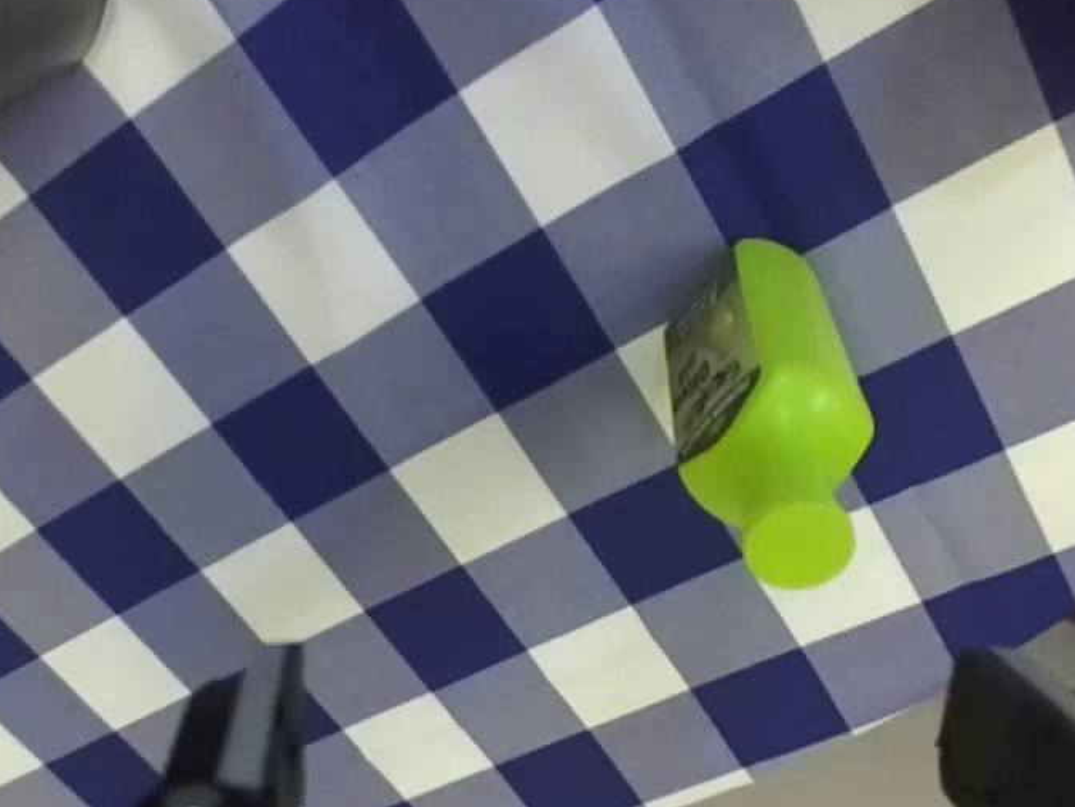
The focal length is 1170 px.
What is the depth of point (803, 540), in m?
0.241
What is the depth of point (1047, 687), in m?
0.143
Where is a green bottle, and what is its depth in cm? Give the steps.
Position in the image: (770, 405)
Endpoints: (676, 454), (856, 382)
Span in pixels = √((856 − 676)² + (454 − 382)²) = 194 px
True span ≈ 4.3 cm
Depth = focal length × true span ÷ span in pixels = 1170 × 4.3 ÷ 194 = 25.9 cm
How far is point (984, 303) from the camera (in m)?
0.329
